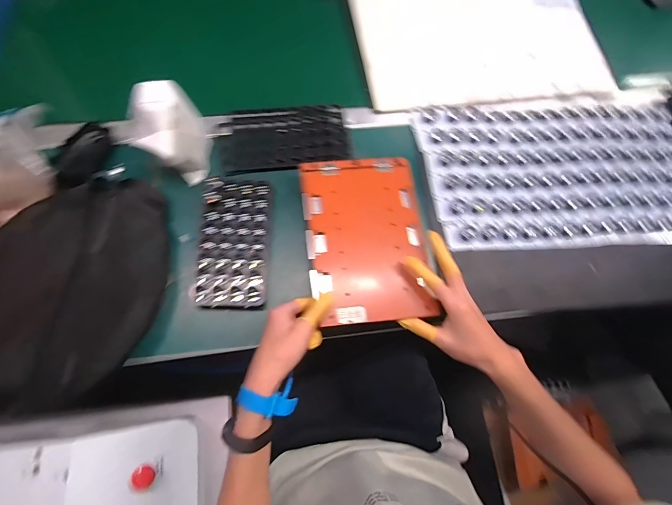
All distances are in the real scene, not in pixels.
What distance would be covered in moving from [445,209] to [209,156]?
0.389 metres

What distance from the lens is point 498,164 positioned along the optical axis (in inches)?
22.91

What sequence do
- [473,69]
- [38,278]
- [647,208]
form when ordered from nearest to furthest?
[38,278] → [647,208] → [473,69]

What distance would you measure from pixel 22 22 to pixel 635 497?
3.853 feet

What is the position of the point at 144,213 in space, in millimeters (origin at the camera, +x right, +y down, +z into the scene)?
(-276, -56, 479)

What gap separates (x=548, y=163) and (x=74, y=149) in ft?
2.494

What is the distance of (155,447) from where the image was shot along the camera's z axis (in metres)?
0.483

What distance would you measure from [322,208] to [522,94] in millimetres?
688

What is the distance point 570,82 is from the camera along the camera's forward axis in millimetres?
767

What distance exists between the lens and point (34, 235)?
44.5 centimetres

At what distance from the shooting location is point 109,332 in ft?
1.388

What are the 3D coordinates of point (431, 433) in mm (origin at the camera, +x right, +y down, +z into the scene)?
(158, 302, 574)

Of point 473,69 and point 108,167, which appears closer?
point 108,167

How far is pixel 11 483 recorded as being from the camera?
1.324 feet

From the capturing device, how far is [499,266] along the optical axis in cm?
51.6

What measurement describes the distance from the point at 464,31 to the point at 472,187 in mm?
532

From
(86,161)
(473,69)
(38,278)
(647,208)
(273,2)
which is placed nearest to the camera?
(38,278)

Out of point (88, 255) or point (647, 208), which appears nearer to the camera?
point (88, 255)

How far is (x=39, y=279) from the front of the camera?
415 millimetres

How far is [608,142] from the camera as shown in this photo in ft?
2.030

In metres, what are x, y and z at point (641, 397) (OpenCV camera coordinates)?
(1.012, 0.482, 1.167)

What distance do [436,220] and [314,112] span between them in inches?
10.72

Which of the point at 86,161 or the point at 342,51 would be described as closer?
the point at 86,161
